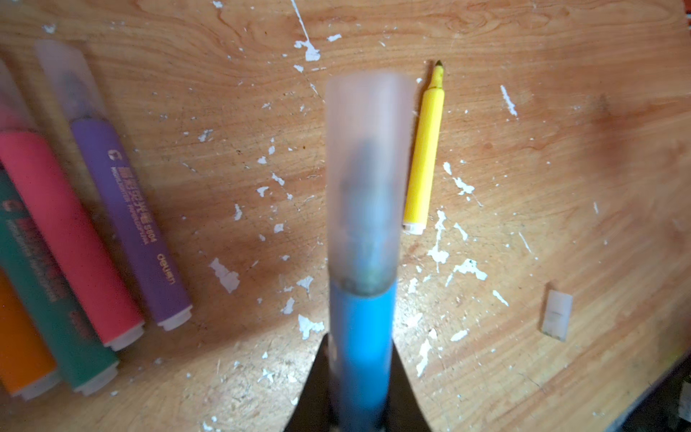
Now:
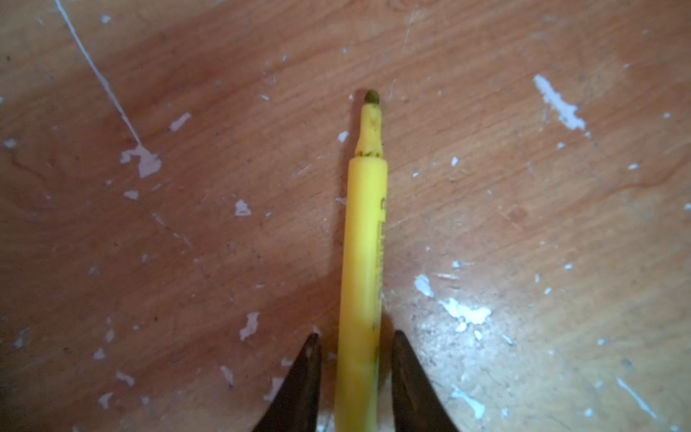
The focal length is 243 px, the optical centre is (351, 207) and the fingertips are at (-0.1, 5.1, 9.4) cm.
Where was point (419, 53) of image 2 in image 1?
[456, 54]
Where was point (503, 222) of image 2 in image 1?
[483, 147]
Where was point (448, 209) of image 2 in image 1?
[461, 133]
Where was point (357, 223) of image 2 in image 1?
[431, 119]
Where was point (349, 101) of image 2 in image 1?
[424, 64]
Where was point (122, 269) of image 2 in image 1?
[286, 111]
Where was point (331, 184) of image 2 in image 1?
[410, 102]
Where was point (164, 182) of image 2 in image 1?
[320, 68]
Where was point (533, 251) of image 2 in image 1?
[493, 164]
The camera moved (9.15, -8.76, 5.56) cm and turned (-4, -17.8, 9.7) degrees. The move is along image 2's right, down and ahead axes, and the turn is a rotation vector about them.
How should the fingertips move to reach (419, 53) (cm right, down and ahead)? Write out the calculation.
Same point in image 1: (456, 54)
Lens distortion: small
Without the rotation = (456, 54) rotated by (4, 17.8, -9.7) degrees = (533, -33)
Shift in x = 533 - 419 = 114 px
Pixels from centre = 533 - 351 = 182 px
Depth = (focal length × move right - pixels from centre × move ahead) / shift = (243 × 9.15 - 182 × 5.56) / 114 = (2223.45 - 1011.92) / 114 = 1211.53 / 114 = 10.6 cm
Right of the camera ≈ 2.9 cm
Down from the camera ≈ -6.3 cm
Offset = (right, down, depth) - fingertips = (2.9, -6.3, 10.6) - (-0.1, 5.1, 9.4) = (3.0, -11.4, 1.2) cm
Between the fingers? no
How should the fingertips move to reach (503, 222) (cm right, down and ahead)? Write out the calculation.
Same point in image 1: (483, 147)
Lens distortion: small
Without the rotation = (483, 147) rotated by (4, 17.8, -9.7) degrees = (592, 74)
Shift in y = 74 - 222 = -148 px
Pixels from centre = 74 - 207 = -133 px
Depth = (focal length × move down - pixels from centre × move ahead) / shift = (243 × (-8.76) - (-133) × 5.56) / (-148) = (-2128.68 - (-739.48)) / (-148) = -1389.2 / (-148) = 9.4 cm
Right of the camera = (x - centre x) × depth / focal length = (503 - 351) × 9.4 / 243 = 5.9 cm
Down from the camera = (y - centre y) × depth / focal length = (222 - 207) × 9.4 / 243 = 0.6 cm
Offset = (right, down, depth) - fingertips = (5.9, 0.6, 9.4) - (-0.1, 5.1, 9.4) = (6.0, -4.5, 0.0) cm
Between the fingers? no
